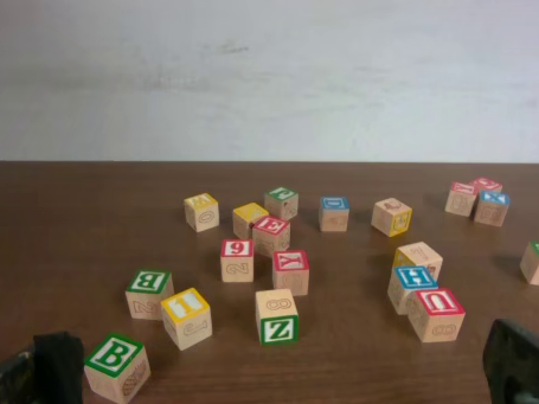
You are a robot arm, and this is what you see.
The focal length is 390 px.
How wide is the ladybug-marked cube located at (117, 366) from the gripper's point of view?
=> 4.0 cm
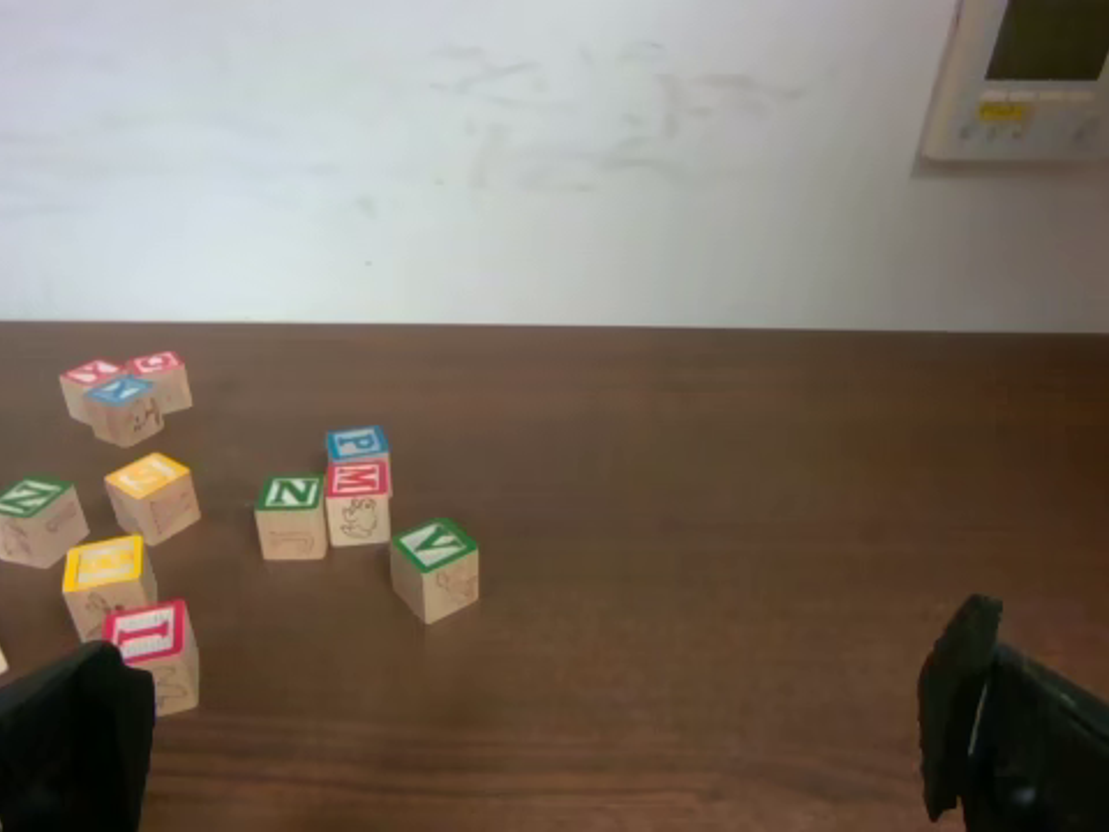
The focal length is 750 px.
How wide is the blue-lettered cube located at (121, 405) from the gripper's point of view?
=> 4.0 cm
